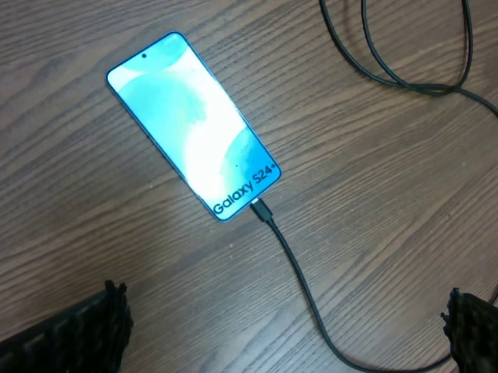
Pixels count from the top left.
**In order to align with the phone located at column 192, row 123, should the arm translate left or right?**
Confirmed: left.

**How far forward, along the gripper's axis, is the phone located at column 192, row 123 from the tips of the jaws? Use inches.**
Approximately 8.4 inches.

